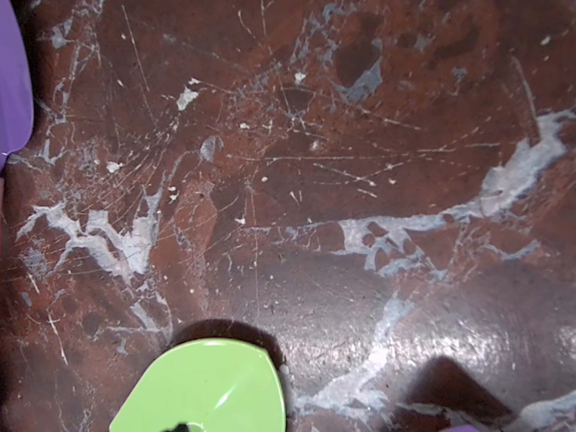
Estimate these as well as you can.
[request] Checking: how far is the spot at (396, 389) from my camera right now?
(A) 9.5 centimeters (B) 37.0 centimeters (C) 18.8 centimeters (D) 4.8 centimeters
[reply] C
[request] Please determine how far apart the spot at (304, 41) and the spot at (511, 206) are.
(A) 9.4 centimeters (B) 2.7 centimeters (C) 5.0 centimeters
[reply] A
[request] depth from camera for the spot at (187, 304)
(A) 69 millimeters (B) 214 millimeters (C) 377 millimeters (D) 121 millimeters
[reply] B
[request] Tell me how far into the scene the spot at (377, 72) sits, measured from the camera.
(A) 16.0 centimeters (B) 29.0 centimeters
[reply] A
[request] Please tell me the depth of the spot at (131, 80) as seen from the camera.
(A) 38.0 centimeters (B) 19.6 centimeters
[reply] B
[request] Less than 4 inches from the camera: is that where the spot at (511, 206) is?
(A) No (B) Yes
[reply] A
